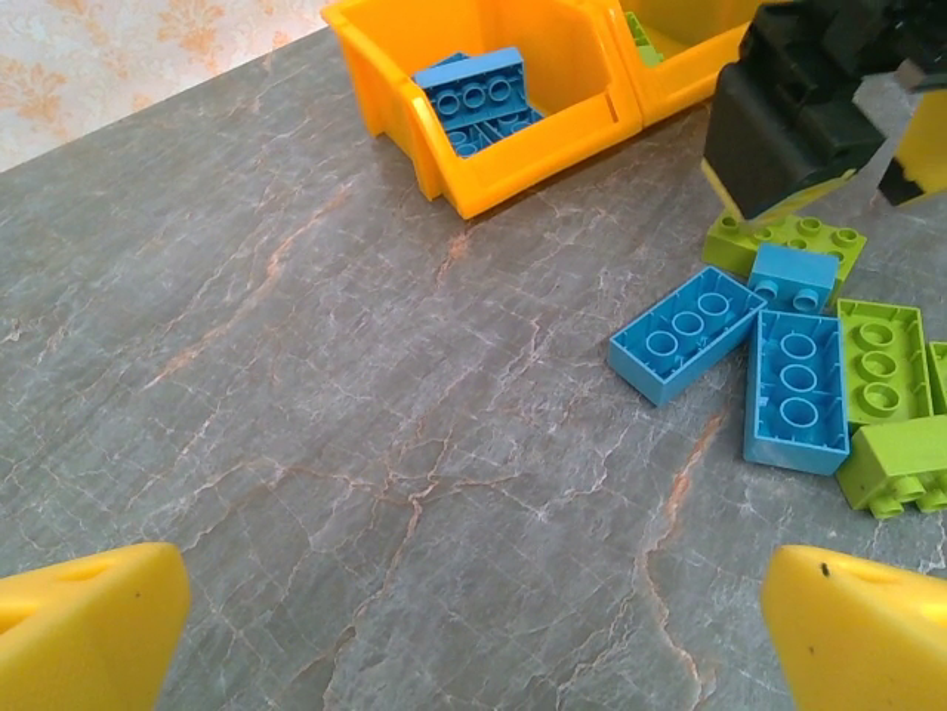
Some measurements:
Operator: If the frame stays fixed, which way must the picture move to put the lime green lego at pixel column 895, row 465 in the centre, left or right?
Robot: left
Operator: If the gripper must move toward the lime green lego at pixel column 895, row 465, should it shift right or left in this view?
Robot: right
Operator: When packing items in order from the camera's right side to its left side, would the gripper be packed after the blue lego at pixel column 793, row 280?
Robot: yes
